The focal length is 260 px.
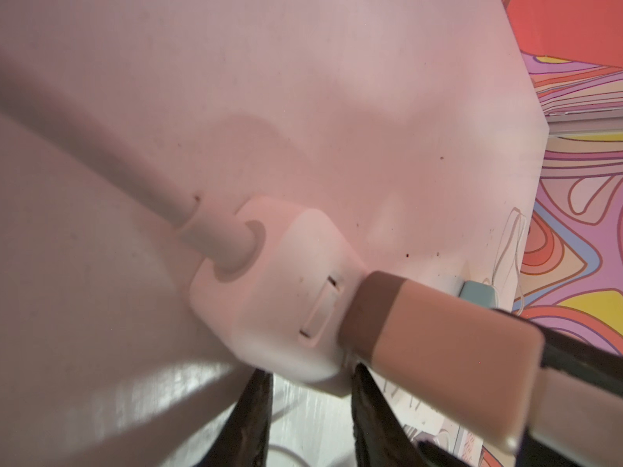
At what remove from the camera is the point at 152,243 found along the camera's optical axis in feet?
0.214

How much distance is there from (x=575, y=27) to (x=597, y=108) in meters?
0.302

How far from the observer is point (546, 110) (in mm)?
517

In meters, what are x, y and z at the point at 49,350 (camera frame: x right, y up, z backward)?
(-0.056, -0.024, -0.055)

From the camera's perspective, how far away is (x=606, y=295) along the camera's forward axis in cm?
50.6

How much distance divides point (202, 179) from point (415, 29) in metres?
0.130

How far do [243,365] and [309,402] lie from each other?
0.049 m

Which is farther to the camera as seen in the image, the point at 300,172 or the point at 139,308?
the point at 300,172

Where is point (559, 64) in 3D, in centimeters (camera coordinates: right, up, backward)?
(34.4, 21.9, -36.0)

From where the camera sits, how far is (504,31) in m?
0.225

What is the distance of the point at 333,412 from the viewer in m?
0.139

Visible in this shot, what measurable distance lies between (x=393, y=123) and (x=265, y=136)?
77 mm

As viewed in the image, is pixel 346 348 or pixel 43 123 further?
pixel 346 348

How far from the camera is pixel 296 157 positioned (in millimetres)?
91

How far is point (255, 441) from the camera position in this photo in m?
0.071

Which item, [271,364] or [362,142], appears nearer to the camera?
[271,364]

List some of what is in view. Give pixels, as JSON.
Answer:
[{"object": "strip", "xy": [276, 291]}]

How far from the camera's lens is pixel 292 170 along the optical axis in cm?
9.1
